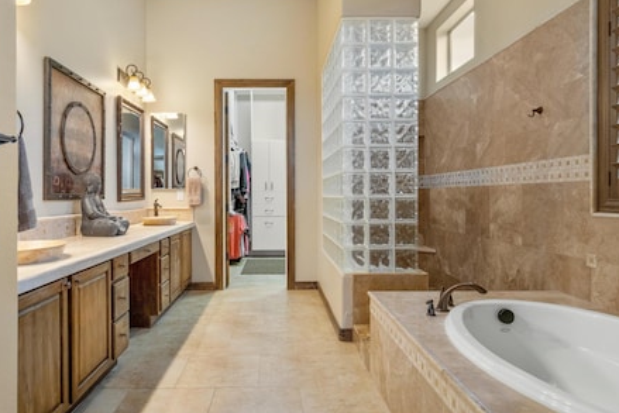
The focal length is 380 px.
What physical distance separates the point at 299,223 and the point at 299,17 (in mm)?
2220

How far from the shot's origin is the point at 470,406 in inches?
44.2

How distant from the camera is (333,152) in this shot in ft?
9.97

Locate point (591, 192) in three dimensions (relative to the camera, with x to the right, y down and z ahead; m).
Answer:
(1.42, -0.08, 2.06)

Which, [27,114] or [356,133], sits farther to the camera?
[356,133]

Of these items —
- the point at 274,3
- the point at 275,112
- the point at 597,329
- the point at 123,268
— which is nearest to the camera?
the point at 597,329

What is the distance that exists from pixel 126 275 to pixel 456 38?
11.8 ft

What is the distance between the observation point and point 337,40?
9.11 ft

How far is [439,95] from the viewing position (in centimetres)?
375

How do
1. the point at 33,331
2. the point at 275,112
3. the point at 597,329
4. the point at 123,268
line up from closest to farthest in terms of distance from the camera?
the point at 33,331 < the point at 597,329 < the point at 123,268 < the point at 275,112

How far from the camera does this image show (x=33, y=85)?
2.05 m

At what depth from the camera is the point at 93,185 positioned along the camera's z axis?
2.52 m

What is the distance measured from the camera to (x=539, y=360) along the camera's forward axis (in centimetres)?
190

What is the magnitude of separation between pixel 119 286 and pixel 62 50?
162 cm

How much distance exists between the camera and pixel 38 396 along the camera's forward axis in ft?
4.63

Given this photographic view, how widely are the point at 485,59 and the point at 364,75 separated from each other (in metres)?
1.05

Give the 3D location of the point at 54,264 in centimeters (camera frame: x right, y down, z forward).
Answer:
(-109, 24, 152)

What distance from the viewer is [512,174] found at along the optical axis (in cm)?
265

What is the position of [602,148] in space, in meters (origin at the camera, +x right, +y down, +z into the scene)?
(1.44, -0.29, 2.01)

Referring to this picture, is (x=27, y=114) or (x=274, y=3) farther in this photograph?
(x=274, y=3)

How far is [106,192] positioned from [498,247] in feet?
9.88

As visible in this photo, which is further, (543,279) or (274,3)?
(274,3)

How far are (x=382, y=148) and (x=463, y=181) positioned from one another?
1.03m
